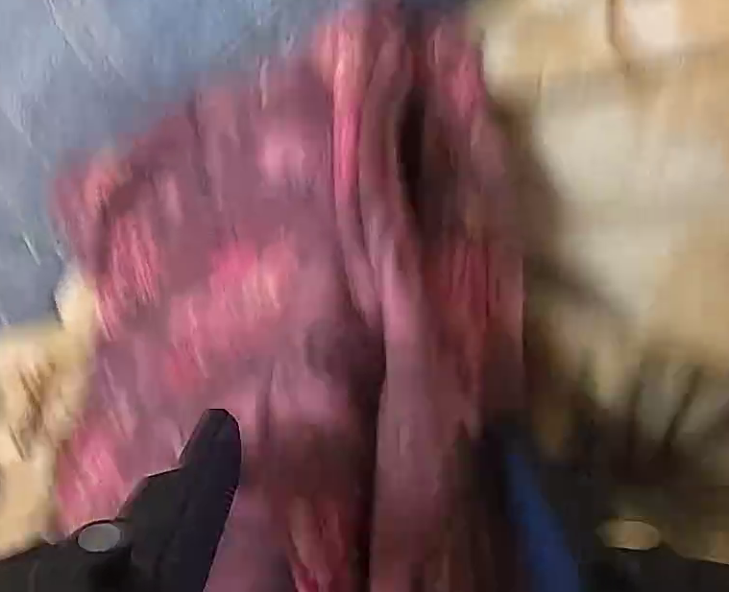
(1) Compared with the spot at (215,304), is the purple floral garment at (309,339) farther from the camera? (Y/N)
Solution: N
(2) Compared with the spot at (647,406), is the spot at (381,59) farther from the camera? (Y/N)
Solution: Y
(3) Compared with the spot at (355,312), is the spot at (473,578) farther from the camera? (Y/N)
Solution: N
